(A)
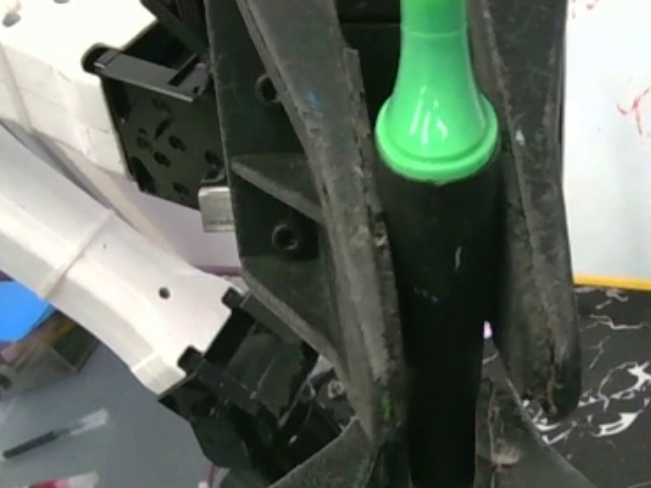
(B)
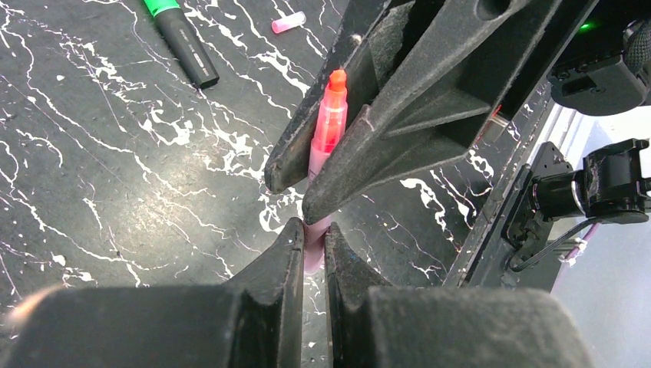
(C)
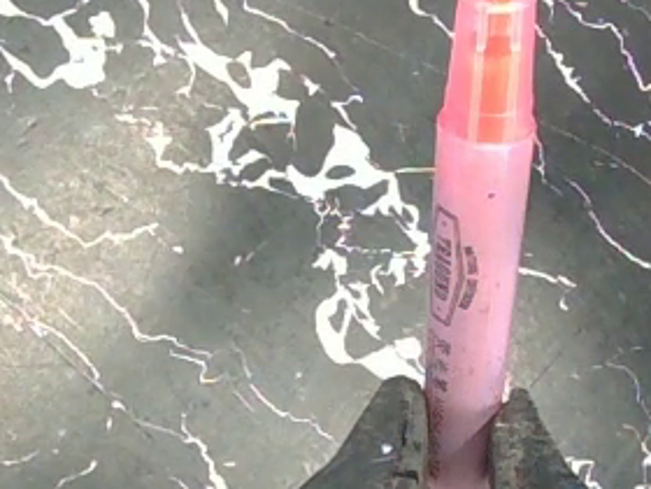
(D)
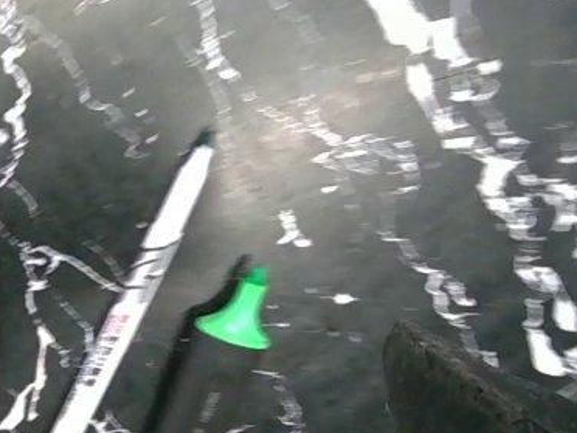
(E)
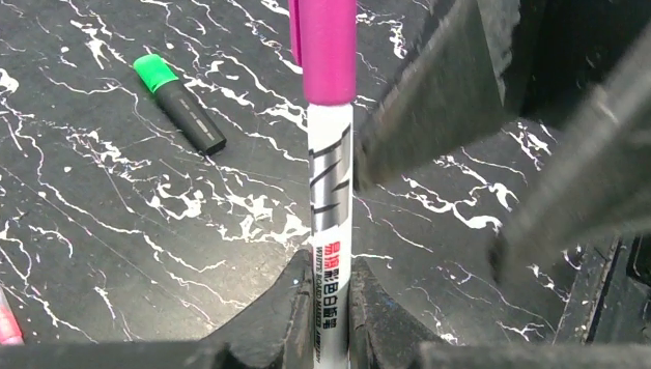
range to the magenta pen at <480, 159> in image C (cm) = 10.8
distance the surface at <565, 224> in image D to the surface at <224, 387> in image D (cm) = 14.9
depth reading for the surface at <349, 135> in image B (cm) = 10.0
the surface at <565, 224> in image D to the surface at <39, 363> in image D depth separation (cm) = 5.4
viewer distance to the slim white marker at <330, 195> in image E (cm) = 10.3
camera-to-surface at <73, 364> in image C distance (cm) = 29.1
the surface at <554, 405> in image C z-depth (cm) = 32.7
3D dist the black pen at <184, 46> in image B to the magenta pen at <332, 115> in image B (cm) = 26.6
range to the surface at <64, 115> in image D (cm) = 21.0
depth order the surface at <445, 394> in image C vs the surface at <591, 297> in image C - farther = surface at <591, 297> in image C
